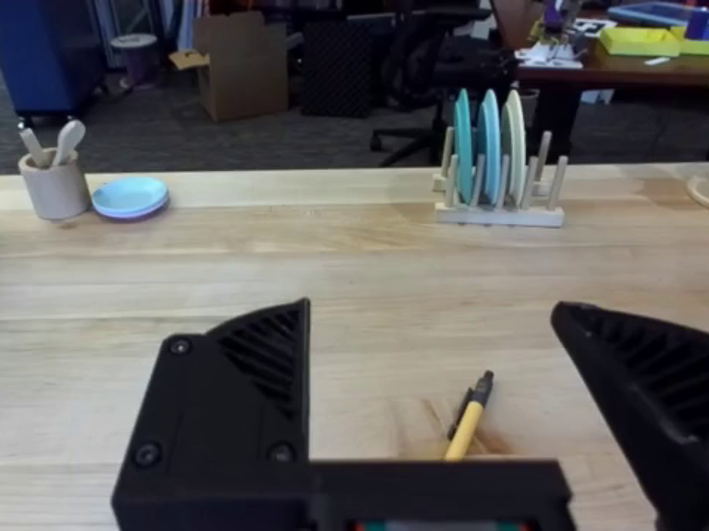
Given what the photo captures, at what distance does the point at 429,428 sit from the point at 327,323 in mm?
121

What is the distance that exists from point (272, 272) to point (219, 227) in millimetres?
99

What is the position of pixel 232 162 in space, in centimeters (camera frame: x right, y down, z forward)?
(-61.7, -51.9, 268.4)

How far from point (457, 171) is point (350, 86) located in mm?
2691

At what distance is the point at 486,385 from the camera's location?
379 mm

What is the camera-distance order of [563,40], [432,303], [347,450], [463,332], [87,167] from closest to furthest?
[347,450]
[463,332]
[432,303]
[563,40]
[87,167]

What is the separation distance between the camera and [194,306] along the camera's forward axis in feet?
1.465

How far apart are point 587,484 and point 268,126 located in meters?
2.982

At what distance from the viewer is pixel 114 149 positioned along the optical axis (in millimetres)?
2788

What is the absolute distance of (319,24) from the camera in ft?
9.448

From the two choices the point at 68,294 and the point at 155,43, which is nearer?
the point at 68,294

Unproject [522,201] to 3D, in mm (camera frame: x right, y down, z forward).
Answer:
(167, -64, 554)

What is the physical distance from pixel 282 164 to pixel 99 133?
1.142 metres

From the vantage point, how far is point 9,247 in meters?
0.508

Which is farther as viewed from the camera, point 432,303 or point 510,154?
point 510,154

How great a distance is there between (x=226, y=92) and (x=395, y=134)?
1039mm

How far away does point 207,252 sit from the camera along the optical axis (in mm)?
511

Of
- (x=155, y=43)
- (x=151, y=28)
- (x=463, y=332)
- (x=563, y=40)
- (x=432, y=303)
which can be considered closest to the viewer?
(x=463, y=332)

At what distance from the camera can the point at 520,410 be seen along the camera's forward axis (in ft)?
1.223

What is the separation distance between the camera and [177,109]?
326.5 centimetres

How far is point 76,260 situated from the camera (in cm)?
49.4

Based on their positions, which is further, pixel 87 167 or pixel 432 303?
pixel 87 167

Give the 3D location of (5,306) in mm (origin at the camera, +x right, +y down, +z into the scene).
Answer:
(-298, 35, 436)
